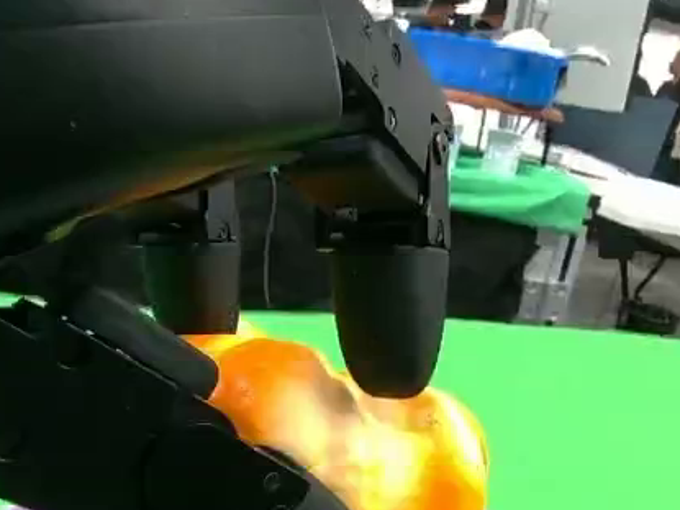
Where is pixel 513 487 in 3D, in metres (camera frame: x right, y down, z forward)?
(0.086, 0.116, 0.311)

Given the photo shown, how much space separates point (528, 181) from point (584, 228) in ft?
0.377

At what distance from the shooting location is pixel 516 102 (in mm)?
973

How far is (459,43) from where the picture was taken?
970 mm

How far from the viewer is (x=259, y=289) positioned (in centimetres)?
84.9

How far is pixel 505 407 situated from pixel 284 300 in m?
0.497

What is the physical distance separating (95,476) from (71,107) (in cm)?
4.9

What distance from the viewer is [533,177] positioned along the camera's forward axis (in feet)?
3.011

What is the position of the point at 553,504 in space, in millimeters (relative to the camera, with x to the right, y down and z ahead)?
(103, 121, 301)

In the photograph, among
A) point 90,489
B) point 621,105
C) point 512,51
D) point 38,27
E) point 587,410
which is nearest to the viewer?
point 38,27

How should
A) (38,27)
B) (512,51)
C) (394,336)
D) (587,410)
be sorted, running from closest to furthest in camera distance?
(38,27) → (394,336) → (587,410) → (512,51)

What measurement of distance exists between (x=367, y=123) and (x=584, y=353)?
45.8cm

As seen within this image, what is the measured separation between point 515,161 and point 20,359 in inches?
36.19

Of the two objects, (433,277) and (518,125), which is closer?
(433,277)

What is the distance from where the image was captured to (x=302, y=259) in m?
0.851

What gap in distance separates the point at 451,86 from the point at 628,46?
1.360 feet

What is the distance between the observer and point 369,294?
136 millimetres

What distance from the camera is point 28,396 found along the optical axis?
0.079 metres

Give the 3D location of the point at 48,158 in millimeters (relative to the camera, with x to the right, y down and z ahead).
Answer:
(-27, -9, 62)

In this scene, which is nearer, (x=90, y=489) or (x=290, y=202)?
(x=90, y=489)

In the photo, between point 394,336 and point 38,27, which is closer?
point 38,27

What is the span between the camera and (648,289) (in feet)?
10.641

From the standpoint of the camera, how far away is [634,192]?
1271 mm
